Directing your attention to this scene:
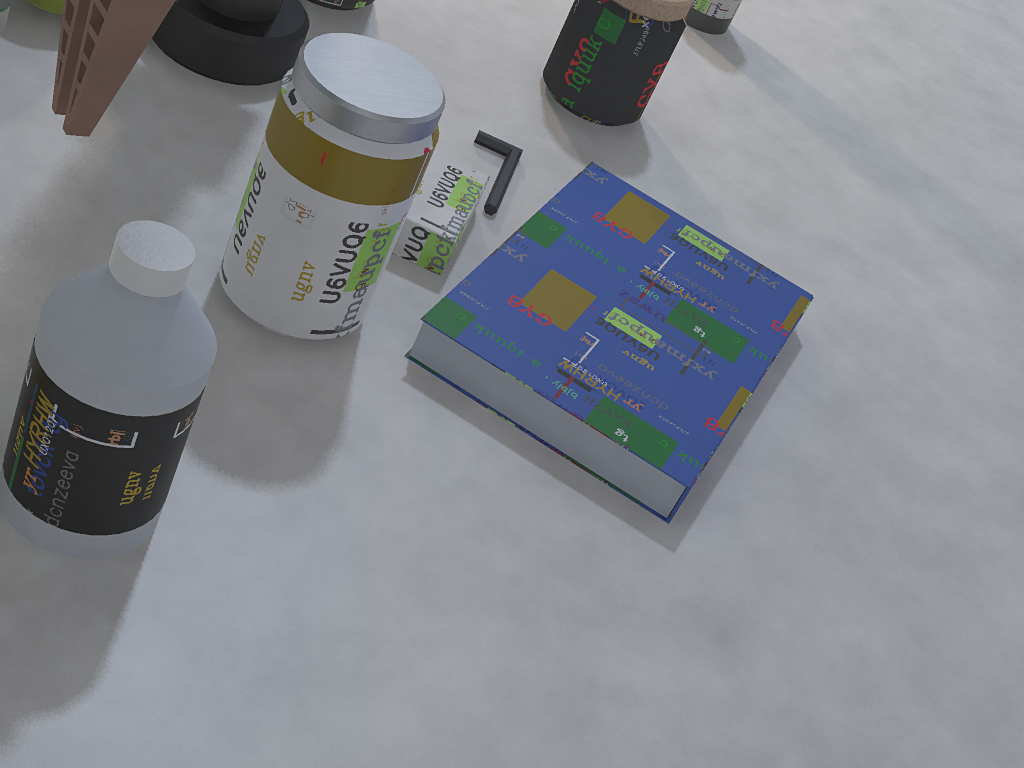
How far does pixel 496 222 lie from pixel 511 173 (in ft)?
0.171

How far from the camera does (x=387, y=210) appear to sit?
0.789m

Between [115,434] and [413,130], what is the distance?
0.717ft

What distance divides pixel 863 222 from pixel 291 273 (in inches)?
20.45

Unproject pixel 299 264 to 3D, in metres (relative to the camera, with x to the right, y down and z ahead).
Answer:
(-0.104, -0.058, 0.798)

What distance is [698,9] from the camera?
130.5cm

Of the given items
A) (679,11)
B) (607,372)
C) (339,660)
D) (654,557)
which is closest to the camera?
(339,660)

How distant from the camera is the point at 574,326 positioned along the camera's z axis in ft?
2.914

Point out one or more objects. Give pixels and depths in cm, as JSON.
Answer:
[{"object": "book", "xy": [614, 336], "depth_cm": 89.6}, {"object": "hex key", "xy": [505, 169], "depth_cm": 102.4}]

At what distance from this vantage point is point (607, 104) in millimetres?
1115

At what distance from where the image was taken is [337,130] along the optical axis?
75.7 cm

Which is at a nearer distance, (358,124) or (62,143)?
(358,124)

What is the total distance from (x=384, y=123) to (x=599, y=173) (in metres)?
0.295

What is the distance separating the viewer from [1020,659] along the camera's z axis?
0.861m

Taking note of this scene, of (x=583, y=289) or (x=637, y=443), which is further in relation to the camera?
(x=583, y=289)

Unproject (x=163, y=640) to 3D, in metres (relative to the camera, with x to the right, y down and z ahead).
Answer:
(-0.141, 0.104, 0.661)

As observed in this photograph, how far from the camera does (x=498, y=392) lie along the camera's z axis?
84.6 centimetres

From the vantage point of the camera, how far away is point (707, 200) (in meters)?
1.108
